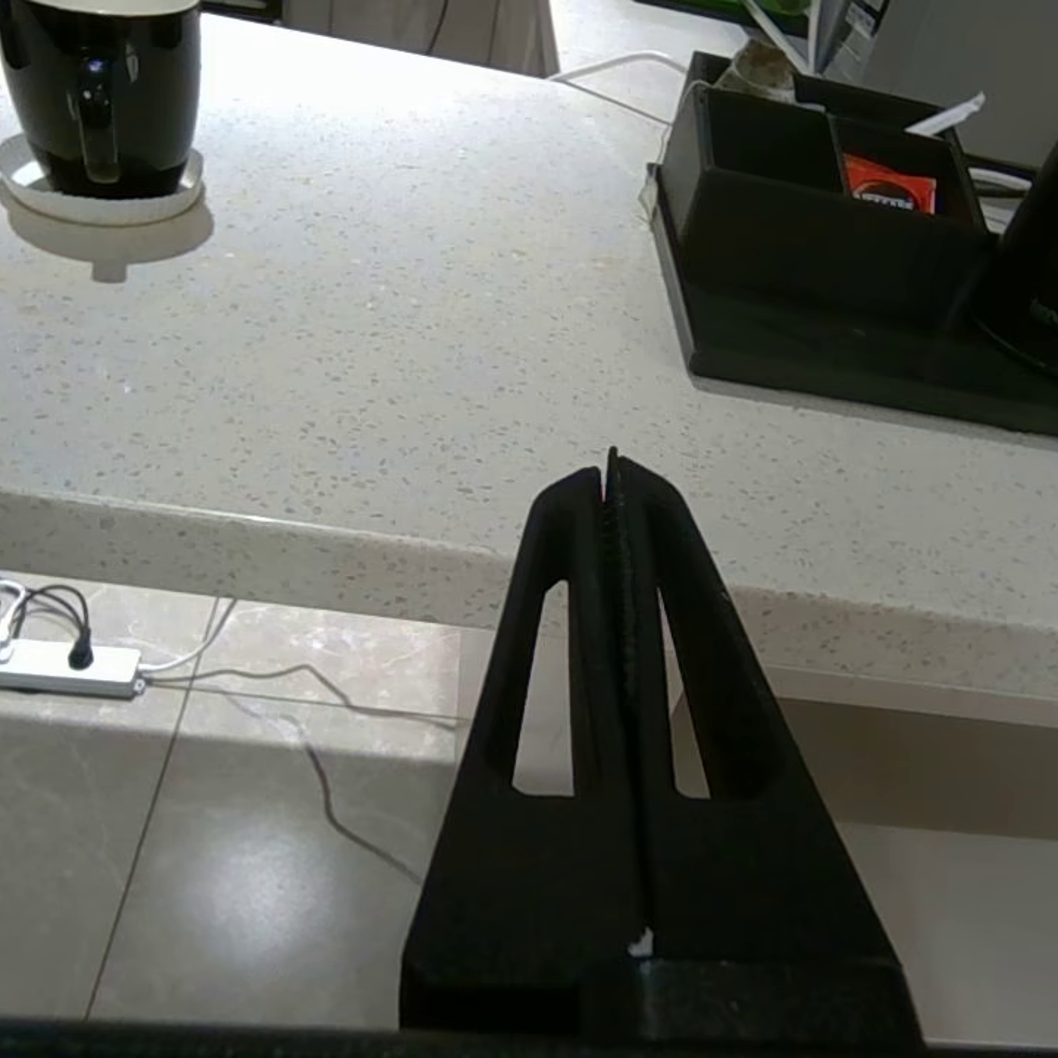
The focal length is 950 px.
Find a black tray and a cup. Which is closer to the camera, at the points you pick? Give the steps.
Black tray: at (769, 343), depth ≈ 48.6 cm
Cup: at (96, 53), depth ≈ 41.2 cm
Depths: 41.2 < 48.6
Closer to the camera: cup
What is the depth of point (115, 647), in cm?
135.9
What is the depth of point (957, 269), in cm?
52.7
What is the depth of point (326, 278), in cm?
45.0
